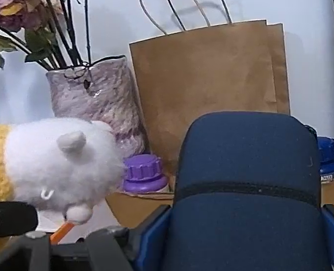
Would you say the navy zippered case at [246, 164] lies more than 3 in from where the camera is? yes
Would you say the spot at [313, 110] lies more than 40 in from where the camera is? no
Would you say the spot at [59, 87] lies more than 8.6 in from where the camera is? yes
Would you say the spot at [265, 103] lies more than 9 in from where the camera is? yes
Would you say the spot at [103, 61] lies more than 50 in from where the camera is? no
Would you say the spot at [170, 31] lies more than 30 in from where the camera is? no
